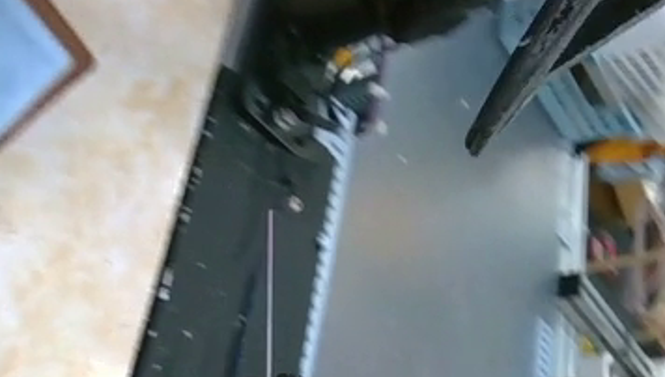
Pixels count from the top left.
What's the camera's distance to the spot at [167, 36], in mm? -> 451 millimetres
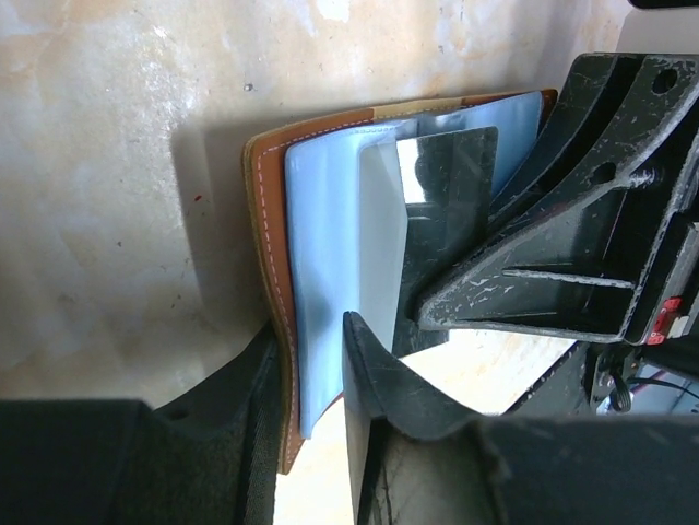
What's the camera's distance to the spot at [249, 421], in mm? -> 77 millimetres
